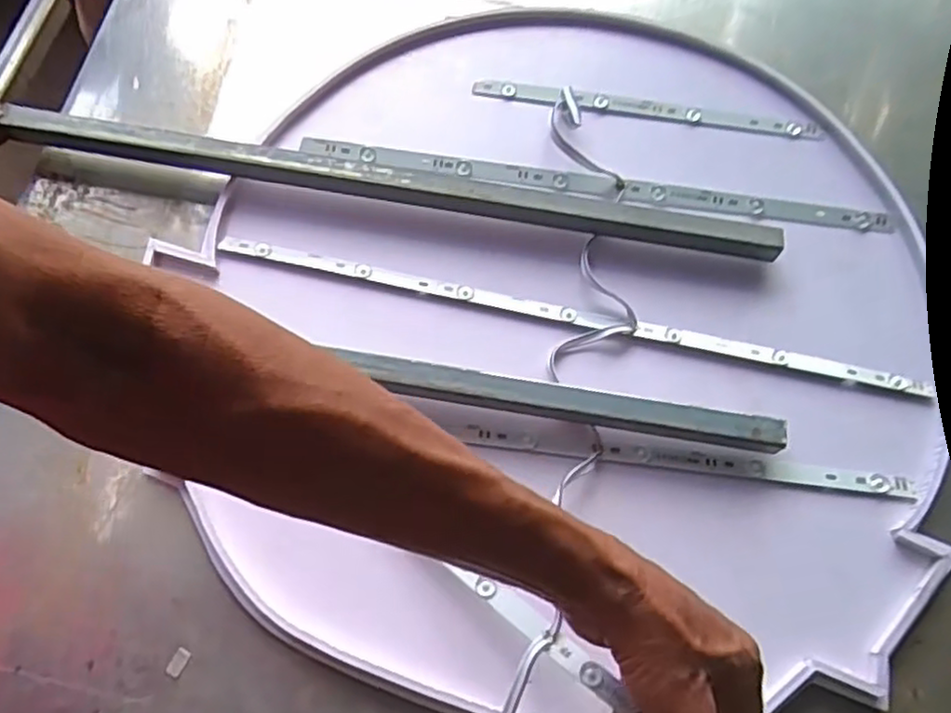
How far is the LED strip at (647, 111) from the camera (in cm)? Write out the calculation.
Endpoints: (470, 88), (821, 130)
Real size ≈ 29.3 cm
Size in pixels = √((821 − 470)² + (130 − 88)²) = 354 px
Focal length ≈ 700 px
Depth = focal length × real size ÷ size in pixels = 700 × 29.3 ÷ 354 = 57.9 cm
